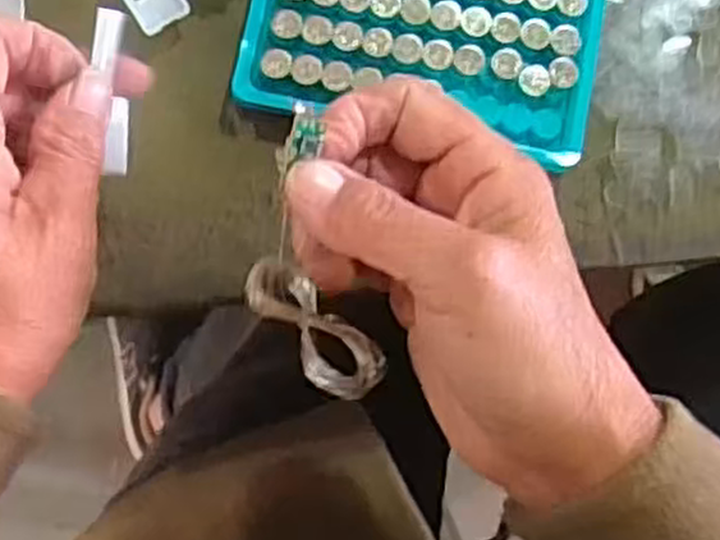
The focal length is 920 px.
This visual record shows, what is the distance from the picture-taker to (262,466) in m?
0.43

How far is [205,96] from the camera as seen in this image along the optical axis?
0.35 meters

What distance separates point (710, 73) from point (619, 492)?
0.18 m

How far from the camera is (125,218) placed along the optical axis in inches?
13.21

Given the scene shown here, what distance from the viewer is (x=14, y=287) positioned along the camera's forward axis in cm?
24.8

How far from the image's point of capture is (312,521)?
410 millimetres

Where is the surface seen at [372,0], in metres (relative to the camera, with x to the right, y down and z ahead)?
(0.005, -0.100, 0.337)

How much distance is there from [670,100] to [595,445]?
0.16m

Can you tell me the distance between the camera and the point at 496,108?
342 millimetres

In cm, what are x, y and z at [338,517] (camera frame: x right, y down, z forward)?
(-1.0, 10.8, 40.7)

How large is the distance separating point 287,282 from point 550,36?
0.452 ft

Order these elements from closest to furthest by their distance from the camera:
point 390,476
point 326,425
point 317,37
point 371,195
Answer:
point 371,195 → point 317,37 → point 390,476 → point 326,425

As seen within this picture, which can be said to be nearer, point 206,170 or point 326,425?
point 206,170

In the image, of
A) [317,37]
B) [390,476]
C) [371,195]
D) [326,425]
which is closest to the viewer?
[371,195]

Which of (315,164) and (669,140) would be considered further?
(669,140)

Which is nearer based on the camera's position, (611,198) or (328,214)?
(328,214)

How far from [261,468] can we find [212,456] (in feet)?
0.09

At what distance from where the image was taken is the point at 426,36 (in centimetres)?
33.8

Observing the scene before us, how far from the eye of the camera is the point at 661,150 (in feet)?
1.16

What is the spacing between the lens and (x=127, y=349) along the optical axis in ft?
2.67

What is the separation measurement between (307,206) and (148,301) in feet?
0.34

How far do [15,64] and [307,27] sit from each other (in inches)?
4.24

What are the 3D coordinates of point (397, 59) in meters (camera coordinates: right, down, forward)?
(0.014, -0.078, 0.337)
